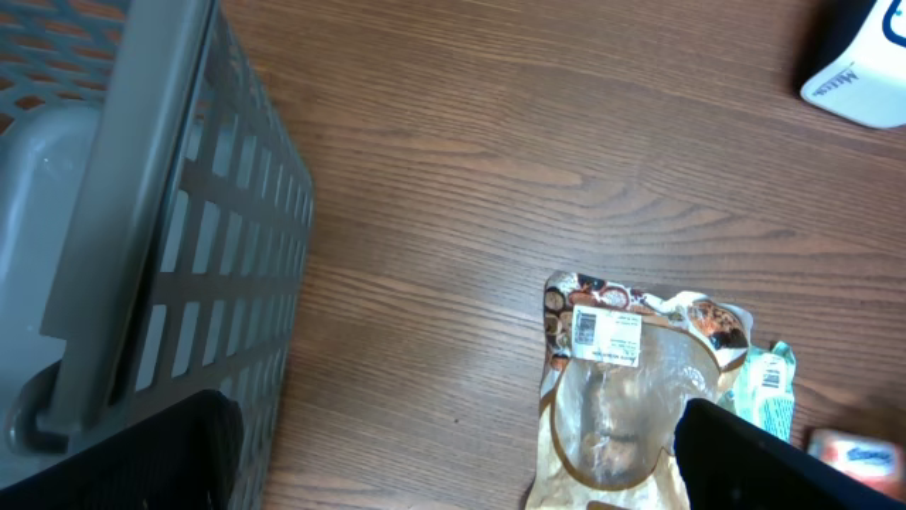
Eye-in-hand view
| the grey basket seen at (156, 182) depth from viewpoint (metres) | 0.106 |
| the white barcode label seen at (605, 327) depth from viewpoint (metres) | 0.340 |
| true width of the white barcode label seen at (605, 327) (metres) | 0.047 |
